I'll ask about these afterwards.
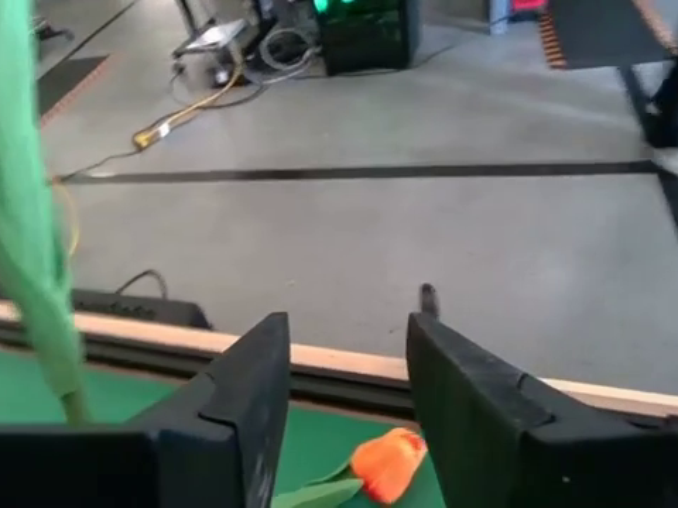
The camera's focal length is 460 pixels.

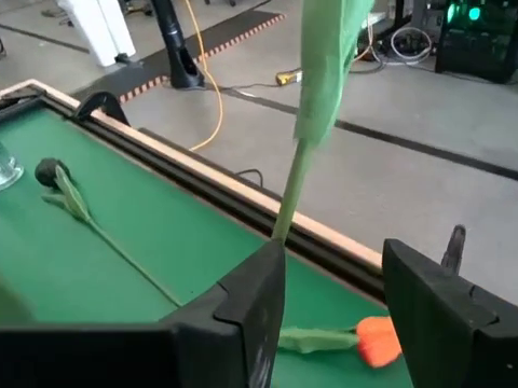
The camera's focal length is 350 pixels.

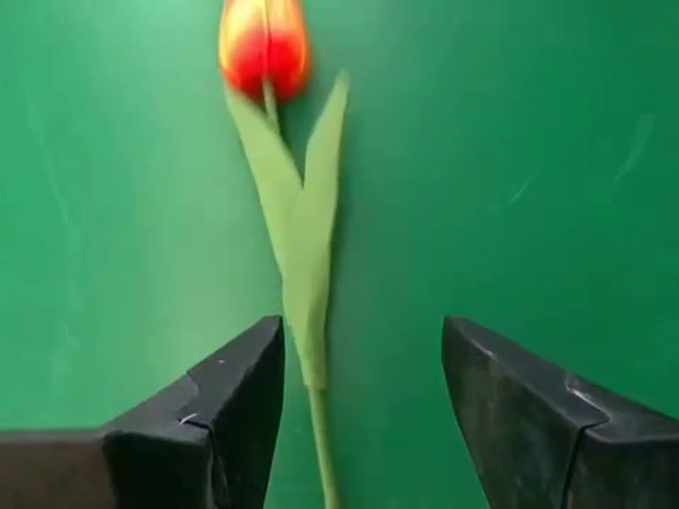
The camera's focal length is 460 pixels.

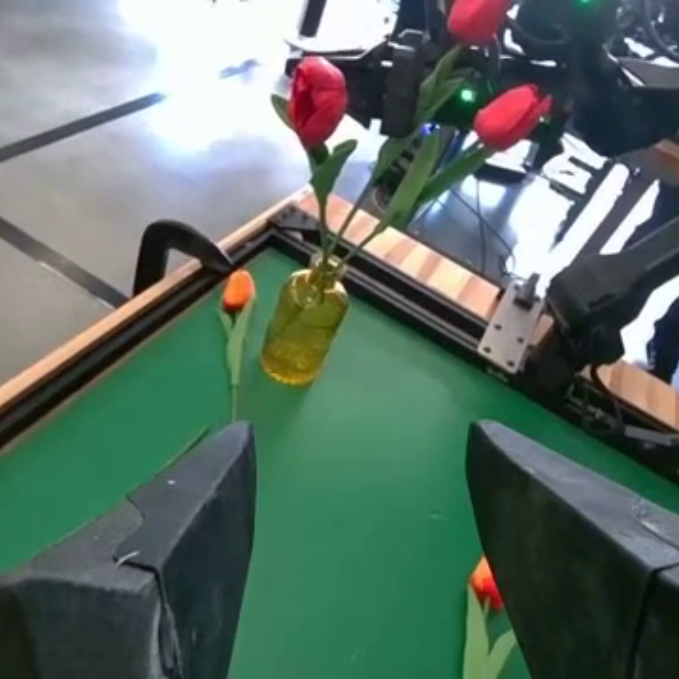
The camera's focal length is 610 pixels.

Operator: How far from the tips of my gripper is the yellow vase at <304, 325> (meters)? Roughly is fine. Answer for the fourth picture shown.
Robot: The gap is 0.45 m.
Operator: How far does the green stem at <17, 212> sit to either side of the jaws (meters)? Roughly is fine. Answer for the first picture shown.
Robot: Maybe 0.07 m to the left.
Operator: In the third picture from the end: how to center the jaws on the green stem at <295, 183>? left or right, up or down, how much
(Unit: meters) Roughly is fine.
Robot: 0.01 m to the left and 0.02 m up, roughly.
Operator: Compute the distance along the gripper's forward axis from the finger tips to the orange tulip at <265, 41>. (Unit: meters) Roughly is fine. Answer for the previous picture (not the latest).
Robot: 0.08 m more.
